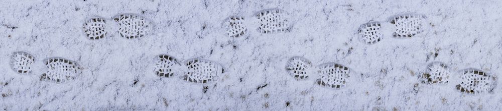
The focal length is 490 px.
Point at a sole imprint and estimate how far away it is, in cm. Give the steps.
Pixel: (202, 70)
Edges: (184, 72), (224, 70)
Apparent span = √((224 - 184)² + (72 - 70)²) = 40 px
Actual span ≈ 15.5 cm
Distance = focal length · actual span / apparent span = 490 · 15.5 / 40 = 189.9 cm
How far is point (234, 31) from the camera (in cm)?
193.1
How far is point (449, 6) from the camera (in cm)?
190.3
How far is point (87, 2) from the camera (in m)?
1.913
